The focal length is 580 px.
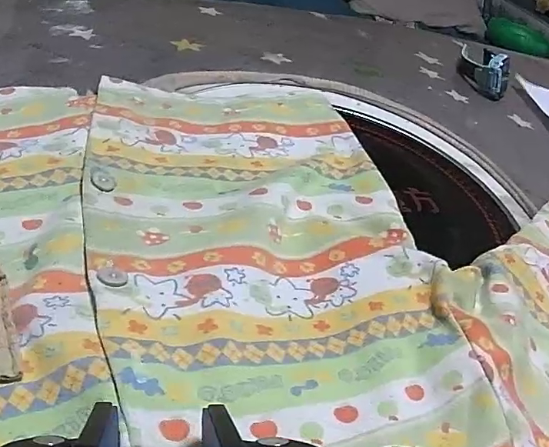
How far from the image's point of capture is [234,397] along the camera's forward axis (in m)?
0.192

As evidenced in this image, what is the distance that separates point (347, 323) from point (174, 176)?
119mm

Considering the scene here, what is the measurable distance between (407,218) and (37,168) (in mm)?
209

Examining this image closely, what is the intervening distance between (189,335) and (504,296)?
158mm

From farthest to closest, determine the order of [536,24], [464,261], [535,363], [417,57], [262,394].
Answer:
[536,24] → [417,57] → [464,261] → [535,363] → [262,394]

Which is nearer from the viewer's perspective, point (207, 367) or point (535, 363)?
point (207, 367)

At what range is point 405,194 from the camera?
0.357 meters

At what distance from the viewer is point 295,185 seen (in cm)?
31.5

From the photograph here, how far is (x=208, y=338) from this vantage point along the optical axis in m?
0.209

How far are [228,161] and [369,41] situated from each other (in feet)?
1.050

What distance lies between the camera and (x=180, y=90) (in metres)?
0.378

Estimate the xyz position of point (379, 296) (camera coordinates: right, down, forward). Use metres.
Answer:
(0.048, 0.032, 0.255)

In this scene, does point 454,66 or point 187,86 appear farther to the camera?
point 454,66

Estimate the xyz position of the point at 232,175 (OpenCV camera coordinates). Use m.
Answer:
(-0.022, -0.026, 0.311)

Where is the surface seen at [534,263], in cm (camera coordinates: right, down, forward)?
(15.4, 2.0, 31.2)

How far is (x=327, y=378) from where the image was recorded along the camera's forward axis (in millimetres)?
213

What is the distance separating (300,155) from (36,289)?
0.192 meters

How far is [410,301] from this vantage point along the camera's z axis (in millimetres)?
257

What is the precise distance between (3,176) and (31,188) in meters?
0.017

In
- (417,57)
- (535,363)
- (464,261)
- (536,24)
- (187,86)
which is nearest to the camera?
(535,363)

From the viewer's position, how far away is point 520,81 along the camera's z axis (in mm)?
589

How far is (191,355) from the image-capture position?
200mm
